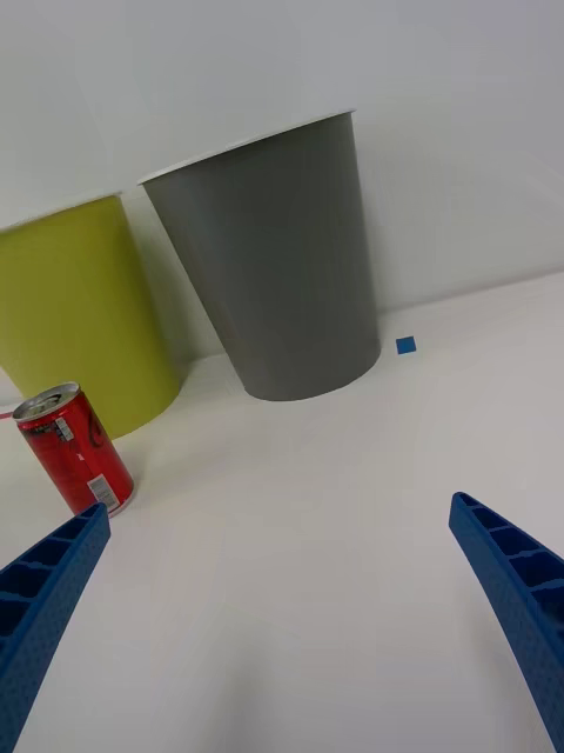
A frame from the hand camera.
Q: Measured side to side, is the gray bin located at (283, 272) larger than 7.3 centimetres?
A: yes
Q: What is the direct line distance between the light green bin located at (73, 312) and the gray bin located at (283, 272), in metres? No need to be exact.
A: Around 0.21 metres, point to point.
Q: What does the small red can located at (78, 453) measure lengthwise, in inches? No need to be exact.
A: My estimate is 4 inches.
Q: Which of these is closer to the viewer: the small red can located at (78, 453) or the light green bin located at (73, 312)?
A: The small red can sits closer.
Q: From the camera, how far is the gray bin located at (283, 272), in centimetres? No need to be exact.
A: 39 centimetres.
